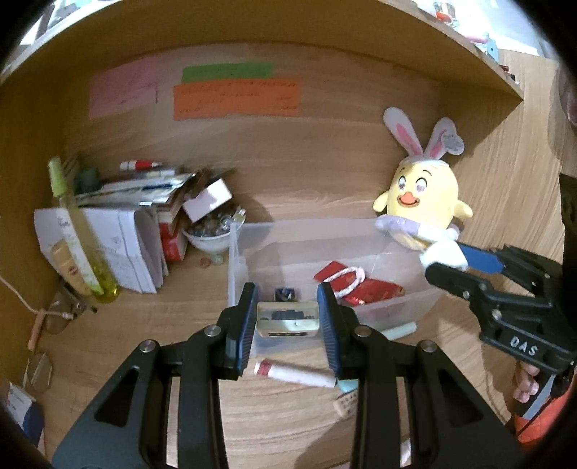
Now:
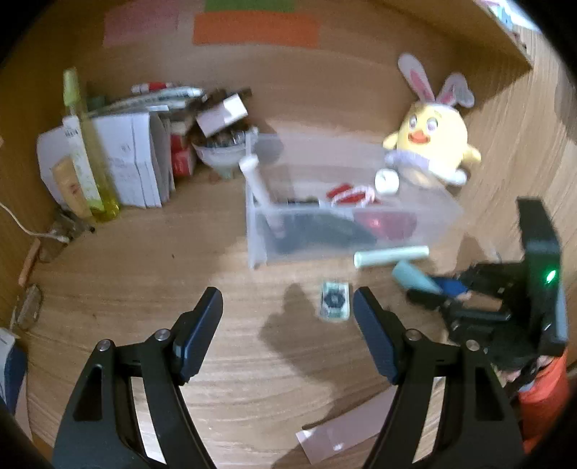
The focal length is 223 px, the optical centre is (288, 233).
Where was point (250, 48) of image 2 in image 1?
[231, 121]
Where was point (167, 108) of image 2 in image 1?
[150, 203]
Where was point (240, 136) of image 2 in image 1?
[226, 221]
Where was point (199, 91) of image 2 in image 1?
[181, 181]
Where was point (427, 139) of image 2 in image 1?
[417, 201]
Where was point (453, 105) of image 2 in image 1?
[443, 157]
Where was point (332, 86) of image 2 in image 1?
[317, 154]
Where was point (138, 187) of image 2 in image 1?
[133, 275]
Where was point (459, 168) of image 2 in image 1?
[450, 224]
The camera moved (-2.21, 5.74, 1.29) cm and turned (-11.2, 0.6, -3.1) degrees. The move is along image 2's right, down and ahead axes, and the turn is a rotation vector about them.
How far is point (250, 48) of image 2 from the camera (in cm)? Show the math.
Same point in image 1: (231, 121)
Lens distortion: too large to triangulate
Estimated depth ~ 26.5 cm
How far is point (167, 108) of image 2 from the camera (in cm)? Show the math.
Same point in image 1: (150, 203)
Lens distortion: too large to triangulate
Estimated depth ~ 19.9 cm
